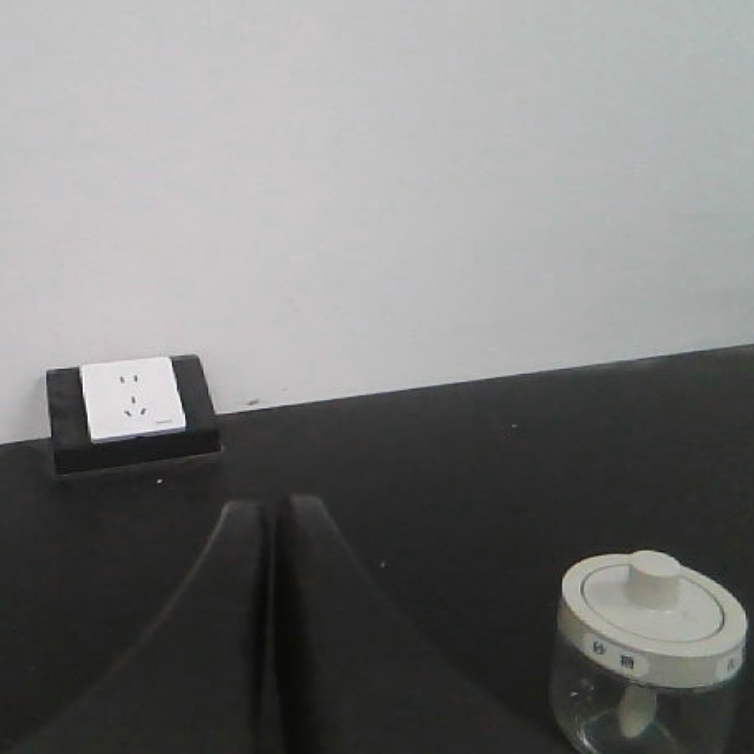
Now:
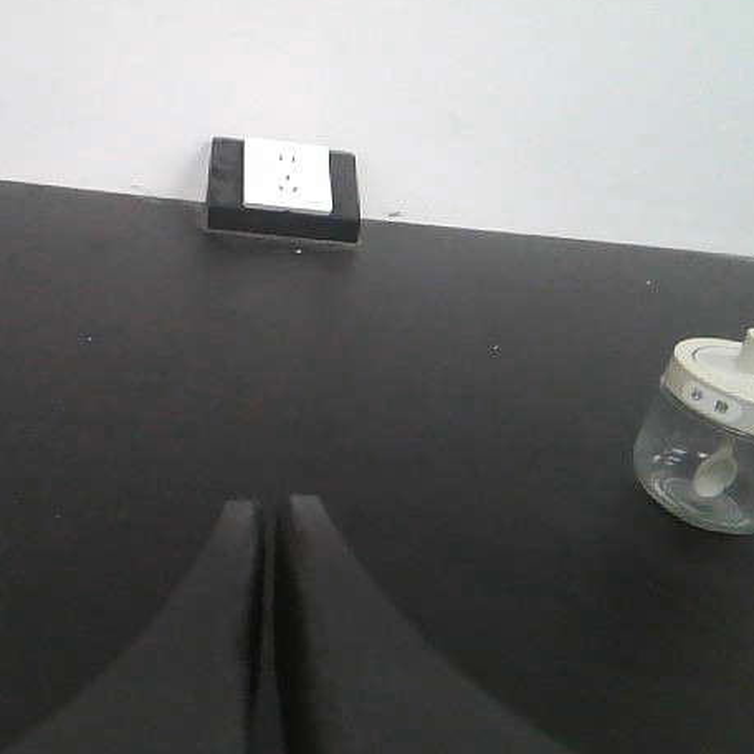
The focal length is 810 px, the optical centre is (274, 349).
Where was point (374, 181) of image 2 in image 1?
[223, 374]
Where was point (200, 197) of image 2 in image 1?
[45, 433]
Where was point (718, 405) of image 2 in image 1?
[623, 660]
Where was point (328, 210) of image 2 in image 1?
[182, 426]
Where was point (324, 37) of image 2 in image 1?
[141, 252]
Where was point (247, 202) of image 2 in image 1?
[94, 438]
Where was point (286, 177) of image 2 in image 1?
[132, 400]
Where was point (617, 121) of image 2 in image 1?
[443, 271]
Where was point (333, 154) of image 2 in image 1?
[176, 362]
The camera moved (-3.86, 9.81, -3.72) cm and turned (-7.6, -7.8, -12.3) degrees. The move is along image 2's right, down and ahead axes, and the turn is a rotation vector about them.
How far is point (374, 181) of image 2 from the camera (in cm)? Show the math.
In image 1: (223, 374)
Lens distortion: small
Corrected for the turn = (223, 374) rotated by (7.6, 7.8, 12.3) degrees = (340, 267)
Disparity in y = 267 - 181 = 86 px
Pixels from centre = 267 - 349 = -82 px
Depth = (focal length * move down - pixels from centre * move ahead) / disparity = (810 * 9.81 - (-82) * (-3.72)) / 86 = (7946.1 - 305.04) / 86 = 7641.06 / 86 = 88.8 cm
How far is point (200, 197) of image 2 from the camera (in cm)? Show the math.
In image 1: (45, 433)
Lens distortion: small
Corrected for the turn = (45, 433) rotated by (7.6, 7.8, 12.3) degrees = (159, 287)
Disparity in y = 287 - 197 = 90 px
Pixels from centre = 287 - 349 = -62 px
Depth = (focal length * move down - pixels from centre * move ahead) / disparity = (810 * 9.81 - (-62) * (-3.72)) / 90 = (7946.1 - 230.64) / 90 = 7715.46 / 90 = 85.7 cm
